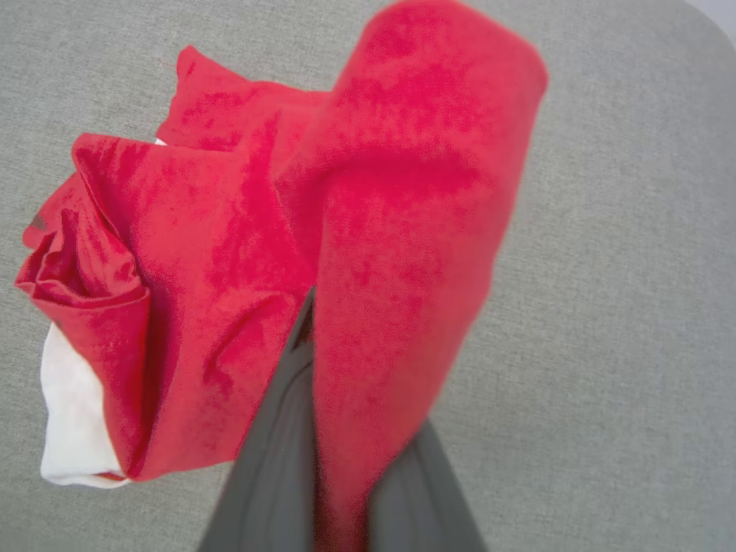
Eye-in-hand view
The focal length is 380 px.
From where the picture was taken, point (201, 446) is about 15.1 cm away.
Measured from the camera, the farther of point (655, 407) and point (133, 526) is point (655, 407).
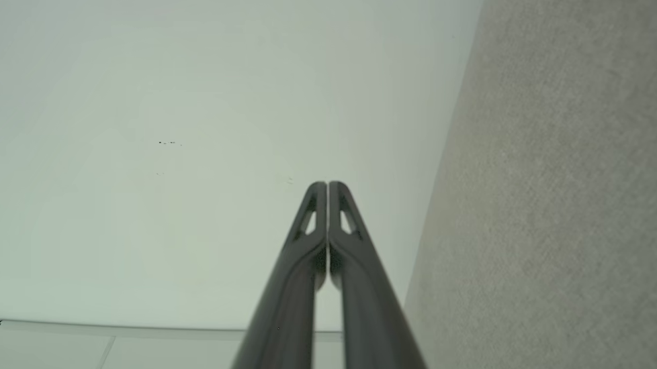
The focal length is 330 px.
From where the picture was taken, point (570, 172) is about 18.5 cm away.
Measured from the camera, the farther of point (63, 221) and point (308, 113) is point (63, 221).
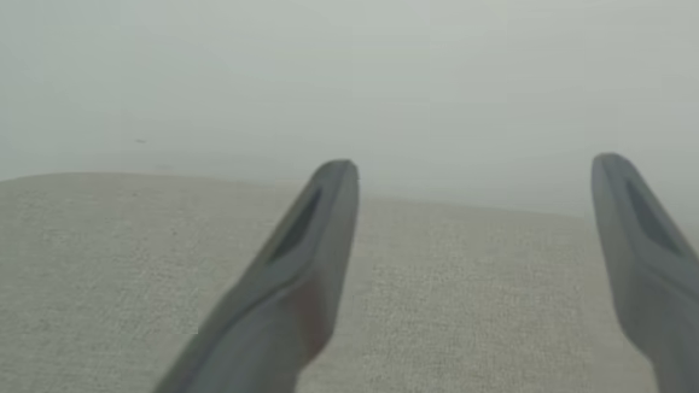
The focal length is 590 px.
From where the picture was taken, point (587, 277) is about 39.1 cm away.
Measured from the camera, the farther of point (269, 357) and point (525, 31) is point (525, 31).
